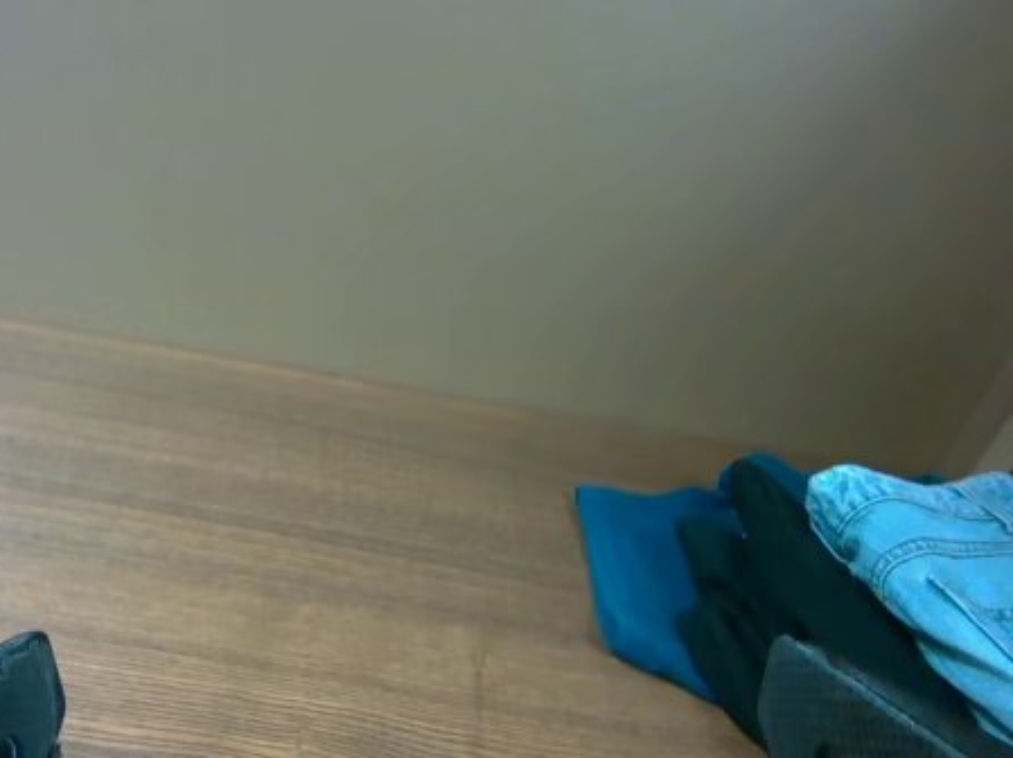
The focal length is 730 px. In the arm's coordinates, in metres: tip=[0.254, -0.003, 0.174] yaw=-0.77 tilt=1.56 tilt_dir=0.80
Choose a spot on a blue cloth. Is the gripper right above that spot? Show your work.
Blue cloth: pixel (644, 587)
Spot straight below the gripper: below the image
Gap right in the image ≈ 0.159 m
Gap up in the image ≈ 0.268 m
Image right, in the arm's axes = (cos(yaw), sin(yaw)) = (cos(-0.77), sin(-0.77)) = (0.718, -0.696)
Image up, in the arm's axes = (-sin(yaw), cos(yaw)) = (0.696, 0.718)
Move = gap right · image right + gap up · image up = 0.159 · (0.718, -0.696) + 0.268 · (0.696, 0.718) = (0.301, 0.082) m
Goal = tip + move = (0.254, -0.003) + (0.301, 0.082) = (0.555, 0.079) m
Distance to move = √(0.301² + 0.082²) = 0.312 m
Lined up (within 0.02 m)? 0.312 ≥ 0.02, so no
